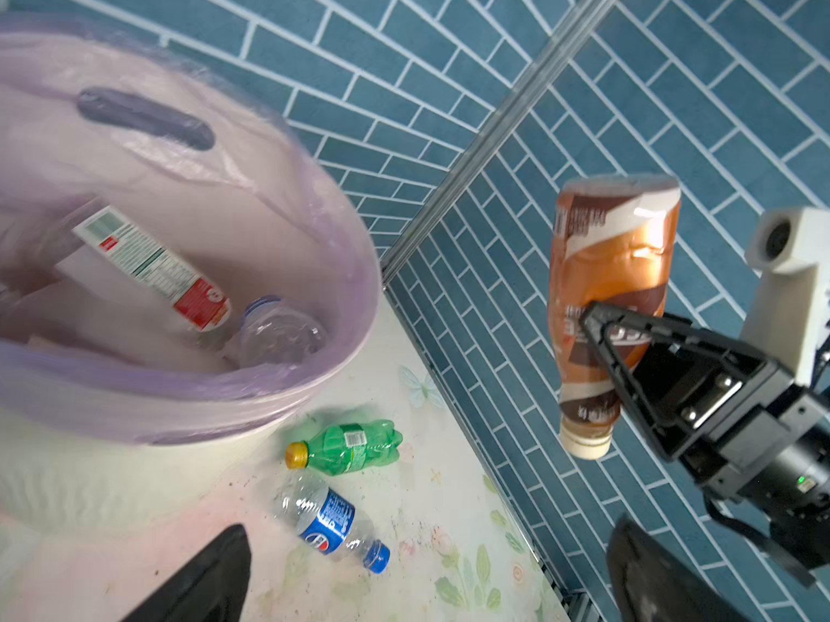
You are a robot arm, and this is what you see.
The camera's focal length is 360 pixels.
To get the brown bottle at (617, 212) sharp after focusing on the green bottle at (348, 448), would the focus have to move closer in?
yes
Which statement about distance from the camera is true: the green bottle at (348, 448) is nearer or the brown bottle at (617, 212) is nearer?
the brown bottle is nearer
Suppose the wrist-camera picture is spun 180 degrees. Of the green bottle at (348, 448) or the brown bottle at (617, 212), which ends up closer to the image's top?
the green bottle
To slide the brown bottle at (617, 212) toward the green bottle at (348, 448), which way do I push it, right or left, from the camera's view?
left
